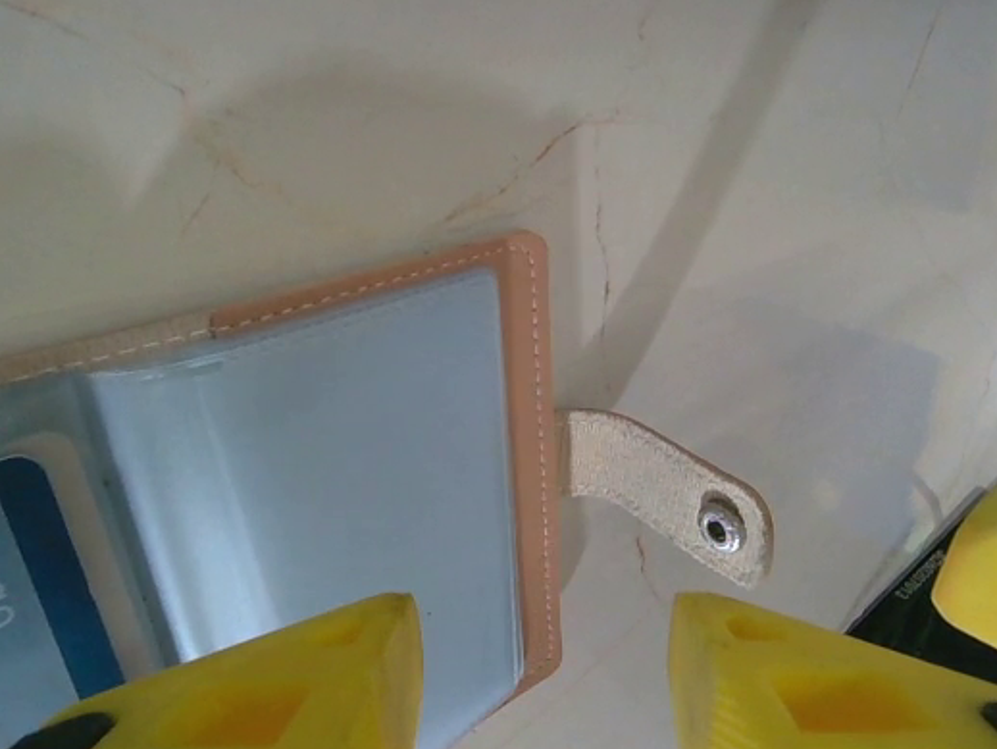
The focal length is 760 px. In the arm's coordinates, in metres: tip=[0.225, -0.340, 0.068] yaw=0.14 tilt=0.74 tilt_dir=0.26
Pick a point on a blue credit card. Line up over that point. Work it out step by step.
Blue credit card: pixel (12, 638)
Going straight down, the gripper lands at: (380, 506)
Error right in the picture ≈ -0.050 m
Error up in the picture ≈ 0.004 m
Picture right, in the arm's axes = (cos(yaw), sin(yaw)) = (cos(0.14), sin(0.14)) = (0.990, 0.140)
Picture up, in the arm's axes = (-sin(yaw), cos(yaw)) = (-0.140, 0.990)
Move = error right × picture right + error up × picture up = -0.050 × (0.990, 0.140) + 0.004 × (-0.140, 0.990) = (-0.050, -0.003) m
Goal = tip + move = (0.225, -0.340) + (-0.050, -0.003) = (0.175, -0.343) m
Distance to move = √((-0.050)² + (-0.003)²) = 0.050 m
Lined up before moving (within 0.02 m)? 0.050 ≥ 0.02, so no
